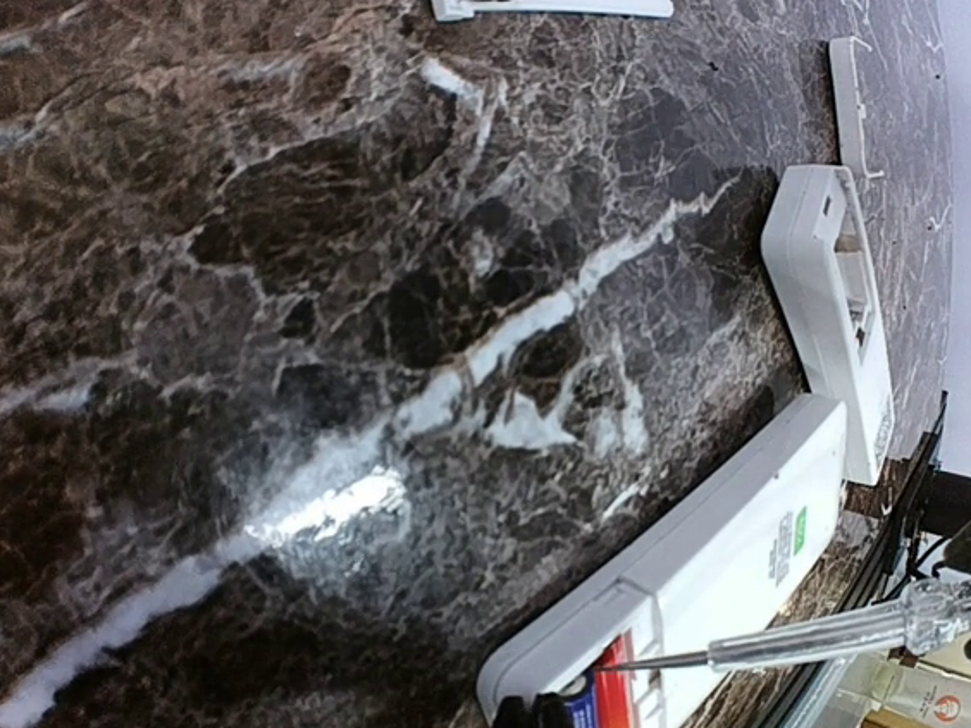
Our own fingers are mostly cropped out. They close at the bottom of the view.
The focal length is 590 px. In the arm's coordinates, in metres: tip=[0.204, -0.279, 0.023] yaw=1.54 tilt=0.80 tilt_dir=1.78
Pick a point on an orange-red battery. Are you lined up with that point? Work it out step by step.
Orange-red battery: pixel (612, 685)
Spot straight below the gripper: (486, 686)
Offset right in the picture ≈ 0.020 m
Offset up in the picture ≈ -0.003 m
Picture right, in the arm's axes = (cos(yaw), sin(yaw)) = (cos(1.54), sin(1.54)) = (0.031, 1.000)
Picture up, in the arm's axes = (-sin(yaw), cos(yaw)) = (-1.000, 0.031)
Move = offset right * picture right + offset up * picture up = 0.020 * (0.031, 1.000) + (-0.003) * (-1.000, 0.031) = (0.004, 0.020) m
Target = tip + move = (0.204, -0.279) + (0.004, 0.020) = (0.208, -0.259) m
Distance to move = sqrt(0.004^2 + 0.020^2) = 0.02040 m
Lined up (within 0.02 m)? 0.02040 >= 0.02, so no
